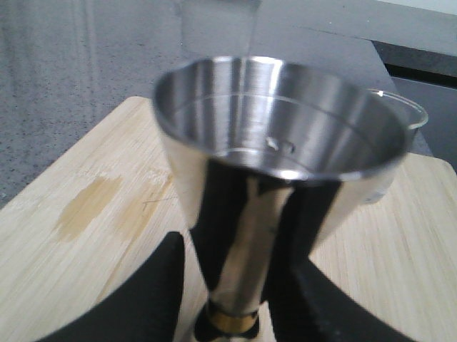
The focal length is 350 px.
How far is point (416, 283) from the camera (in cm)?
18.3
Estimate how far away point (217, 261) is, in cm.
7.1
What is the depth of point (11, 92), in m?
0.327
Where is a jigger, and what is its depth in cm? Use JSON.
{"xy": [276, 145], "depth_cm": 9.1}
